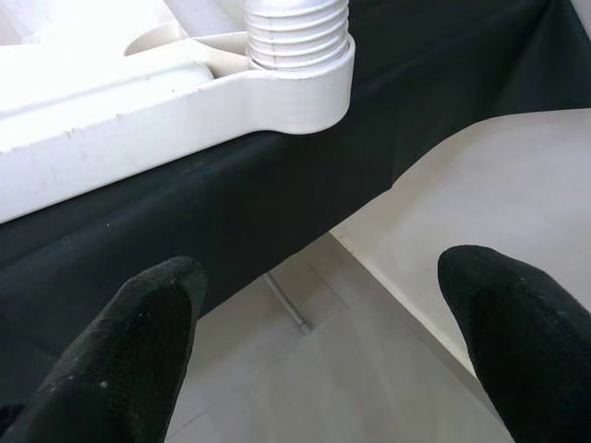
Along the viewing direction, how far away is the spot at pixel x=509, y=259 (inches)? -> 3 inches
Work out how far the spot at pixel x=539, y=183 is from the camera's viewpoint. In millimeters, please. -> 402 millimeters
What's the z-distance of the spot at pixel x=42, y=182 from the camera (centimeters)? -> 16 centimeters
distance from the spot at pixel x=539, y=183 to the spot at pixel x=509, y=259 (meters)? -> 0.39 meters
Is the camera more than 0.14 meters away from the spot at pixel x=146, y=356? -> No
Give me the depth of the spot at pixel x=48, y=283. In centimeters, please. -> 17 centimeters
